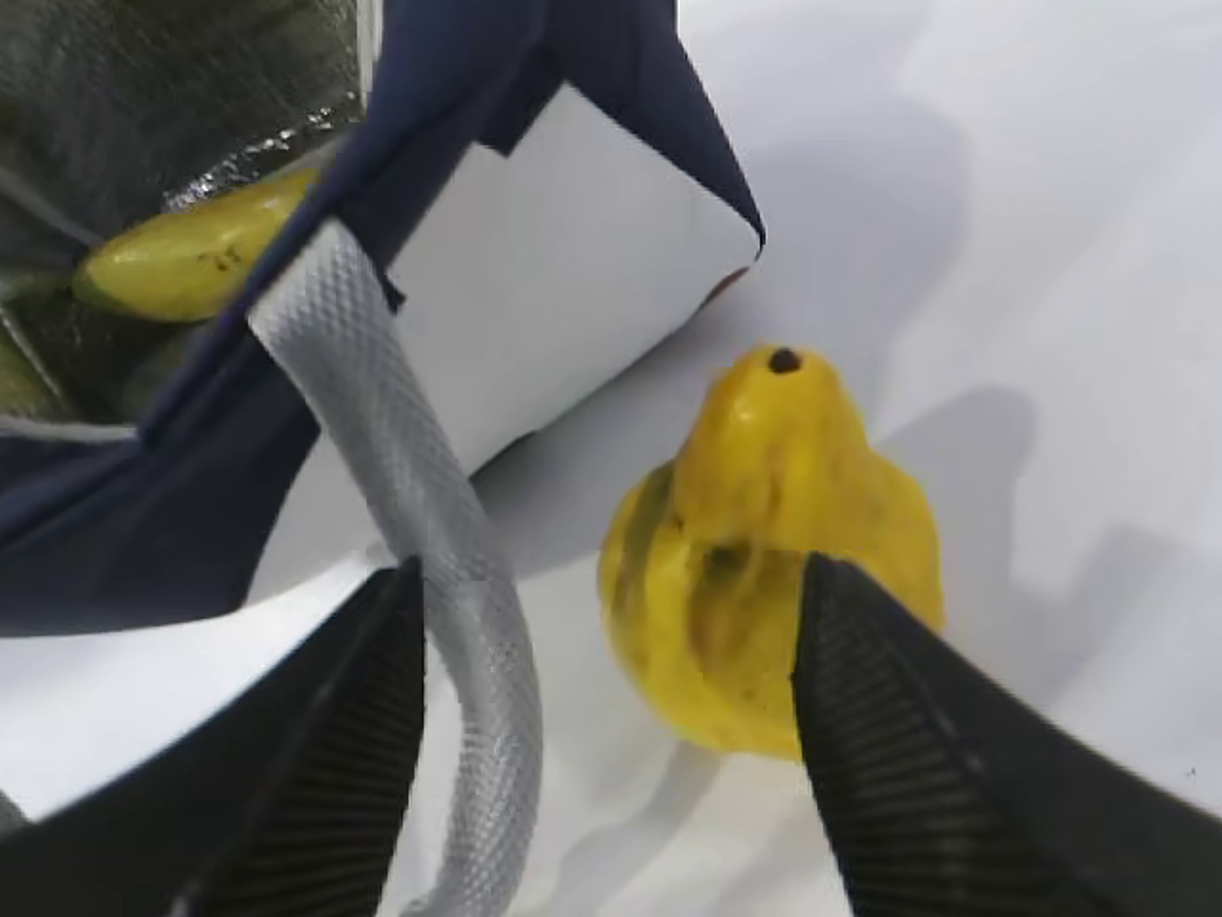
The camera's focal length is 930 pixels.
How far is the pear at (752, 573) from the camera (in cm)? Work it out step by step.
Physical size ≈ 6.8 cm
Edge pixels: (634, 683), (881, 455)
Size in the image = sqrt((881 - 634)^2 + (683 - 455)^2) = 336 px
Distance = focal length * physical size / size in the image = 930 * 6.8 / 336 = 18.8 cm
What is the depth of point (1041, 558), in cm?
22.2
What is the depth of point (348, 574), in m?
0.300
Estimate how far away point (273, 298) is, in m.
0.136
